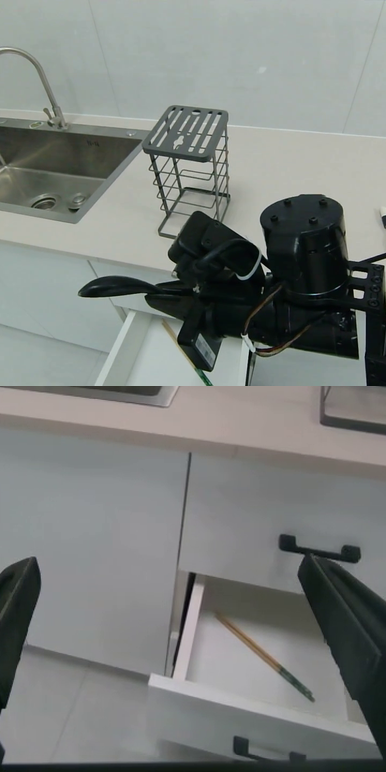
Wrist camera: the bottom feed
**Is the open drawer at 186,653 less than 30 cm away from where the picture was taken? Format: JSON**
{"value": false}

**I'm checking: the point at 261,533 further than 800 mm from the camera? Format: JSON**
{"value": false}

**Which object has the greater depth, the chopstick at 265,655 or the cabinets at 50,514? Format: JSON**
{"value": "chopstick"}

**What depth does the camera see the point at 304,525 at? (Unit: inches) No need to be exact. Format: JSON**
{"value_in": 17}

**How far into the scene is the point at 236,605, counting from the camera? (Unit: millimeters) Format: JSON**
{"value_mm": 737}

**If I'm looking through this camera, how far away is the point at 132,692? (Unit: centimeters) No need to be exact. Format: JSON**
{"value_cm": 90}

